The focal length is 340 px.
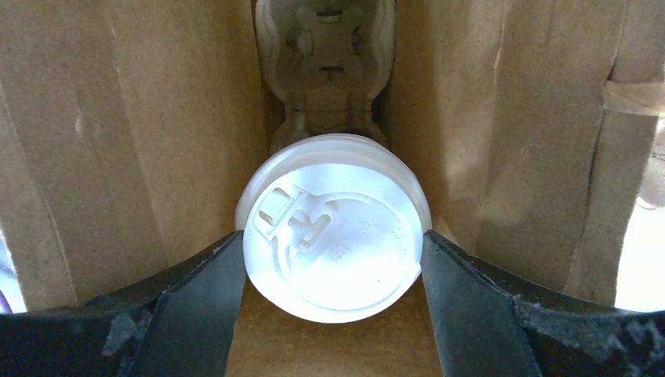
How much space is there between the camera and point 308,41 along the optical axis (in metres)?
0.253

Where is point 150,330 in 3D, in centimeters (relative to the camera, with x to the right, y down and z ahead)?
(-3.7, 2.7, 6.6)

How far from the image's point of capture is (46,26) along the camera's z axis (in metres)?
0.081

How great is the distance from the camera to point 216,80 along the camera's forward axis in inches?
6.86

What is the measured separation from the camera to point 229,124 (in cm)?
18.9

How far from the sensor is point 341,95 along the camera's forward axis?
0.268 metres

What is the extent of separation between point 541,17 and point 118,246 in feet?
0.447

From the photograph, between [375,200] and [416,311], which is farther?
[416,311]

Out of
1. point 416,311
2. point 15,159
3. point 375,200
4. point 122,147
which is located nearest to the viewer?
point 15,159

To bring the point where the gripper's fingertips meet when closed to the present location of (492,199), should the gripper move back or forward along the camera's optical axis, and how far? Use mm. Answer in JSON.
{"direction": "back", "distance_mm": 34}

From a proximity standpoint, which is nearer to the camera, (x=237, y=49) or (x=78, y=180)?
(x=78, y=180)

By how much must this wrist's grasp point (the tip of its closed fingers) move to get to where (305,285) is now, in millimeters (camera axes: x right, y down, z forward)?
(-13, 23, 0)

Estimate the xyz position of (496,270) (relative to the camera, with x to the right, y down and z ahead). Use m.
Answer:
(0.045, 0.022, 0.095)

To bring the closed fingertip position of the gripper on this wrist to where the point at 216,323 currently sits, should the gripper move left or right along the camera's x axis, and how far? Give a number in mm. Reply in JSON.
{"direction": "left", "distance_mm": 35}

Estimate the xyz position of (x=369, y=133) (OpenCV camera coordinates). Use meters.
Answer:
(0.027, -0.047, 0.274)

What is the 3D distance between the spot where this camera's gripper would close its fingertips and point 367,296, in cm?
3.2

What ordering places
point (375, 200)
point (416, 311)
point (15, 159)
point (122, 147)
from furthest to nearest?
point (416, 311) → point (375, 200) → point (122, 147) → point (15, 159)

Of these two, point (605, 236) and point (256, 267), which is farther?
point (256, 267)

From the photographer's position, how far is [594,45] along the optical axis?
0.247 ft

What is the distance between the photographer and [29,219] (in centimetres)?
8.0

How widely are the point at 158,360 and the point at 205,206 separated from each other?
9.5cm

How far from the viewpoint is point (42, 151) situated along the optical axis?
3.15 inches

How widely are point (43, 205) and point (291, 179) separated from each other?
7.4cm

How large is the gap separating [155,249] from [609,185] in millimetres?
135

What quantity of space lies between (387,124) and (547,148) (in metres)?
0.181

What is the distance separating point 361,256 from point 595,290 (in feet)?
0.267

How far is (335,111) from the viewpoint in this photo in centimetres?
27.5
